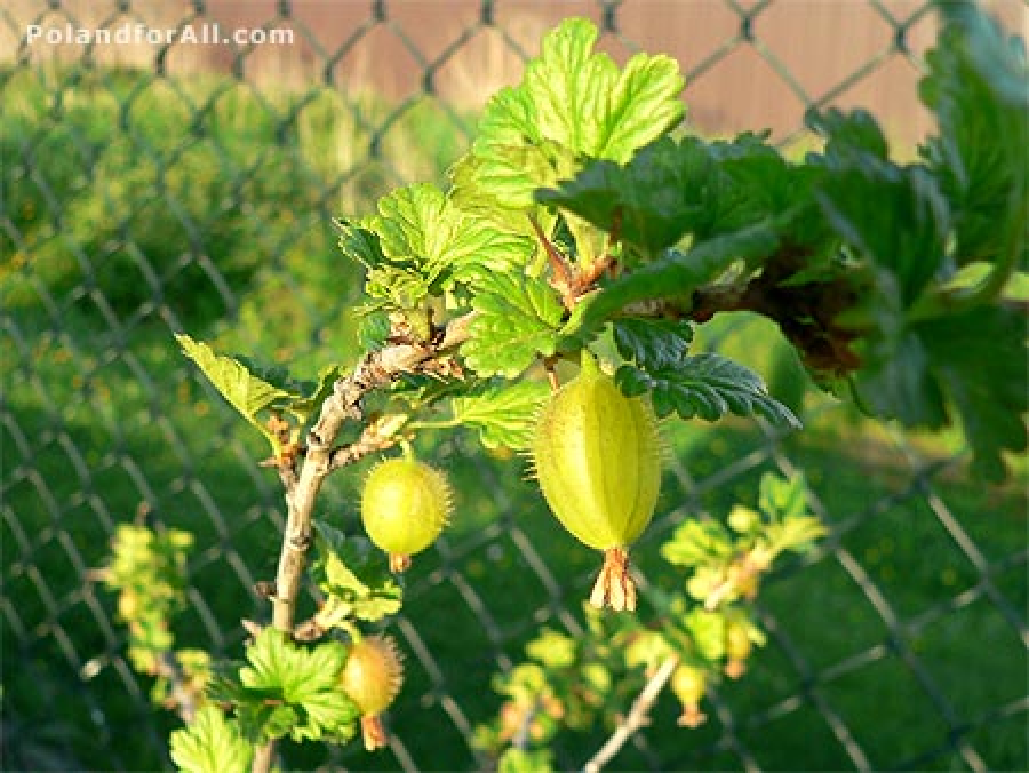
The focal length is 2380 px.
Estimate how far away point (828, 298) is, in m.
0.215
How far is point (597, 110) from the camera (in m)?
0.235
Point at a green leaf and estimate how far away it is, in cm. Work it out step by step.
Location: (689, 193)
Edges: (538, 200), (810, 188)
Size in the image = √((810 - 538)² + (200 - 188)²) = 272 px
Real size ≈ 2.5 cm
Depth = focal length · real size / size in the image = 2380 · 2.5 / 272 = 21.9 cm
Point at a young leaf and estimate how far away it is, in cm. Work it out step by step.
Location: (572, 115)
Edges: (474, 168), (673, 60)
Size in the image = √((673 - 474)² + (168 - 60)²) = 226 px
Real size ≈ 2.2 cm
Depth = focal length · real size / size in the image = 2380 · 2.2 / 226 = 23.2 cm
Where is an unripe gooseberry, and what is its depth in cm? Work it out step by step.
Location: (600, 472)
Edges: (584, 351), (618, 609)
Size in the image = √((618 - 584)² + (609 - 351)²) = 260 px
Real size ≈ 2.7 cm
Depth = focal length · real size / size in the image = 2380 · 2.7 / 260 = 24.7 cm
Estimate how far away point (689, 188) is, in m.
0.221
